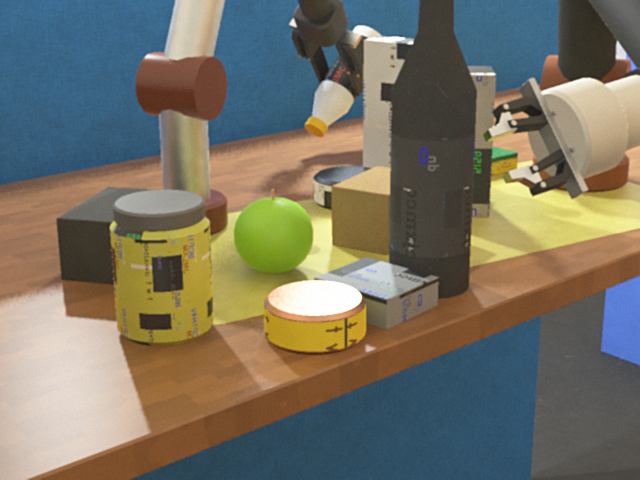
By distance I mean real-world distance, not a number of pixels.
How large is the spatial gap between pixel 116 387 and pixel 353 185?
39.1cm

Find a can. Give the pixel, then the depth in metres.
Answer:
(314, 317), 0.848 metres

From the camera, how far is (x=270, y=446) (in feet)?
5.920

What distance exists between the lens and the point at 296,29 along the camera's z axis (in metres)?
1.417

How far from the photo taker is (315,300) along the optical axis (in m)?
0.879

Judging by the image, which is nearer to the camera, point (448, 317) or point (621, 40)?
point (448, 317)

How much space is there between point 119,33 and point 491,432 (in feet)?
3.981

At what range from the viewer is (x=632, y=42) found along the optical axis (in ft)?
3.342

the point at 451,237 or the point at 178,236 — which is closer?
the point at 178,236

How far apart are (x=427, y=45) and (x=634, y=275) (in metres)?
0.360

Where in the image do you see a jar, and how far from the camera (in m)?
[162, 267], 0.850 m

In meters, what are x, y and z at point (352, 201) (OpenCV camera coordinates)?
(0.033, -0.040, 1.095)

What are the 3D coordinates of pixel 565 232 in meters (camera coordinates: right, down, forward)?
(0.267, -0.008, 1.161)

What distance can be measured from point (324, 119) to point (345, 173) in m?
0.226

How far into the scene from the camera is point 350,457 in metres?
1.946

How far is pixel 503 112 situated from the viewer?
87.0cm

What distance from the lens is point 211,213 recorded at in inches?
45.10

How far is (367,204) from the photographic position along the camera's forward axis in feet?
3.563

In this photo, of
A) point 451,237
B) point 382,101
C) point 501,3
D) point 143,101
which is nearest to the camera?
point 451,237
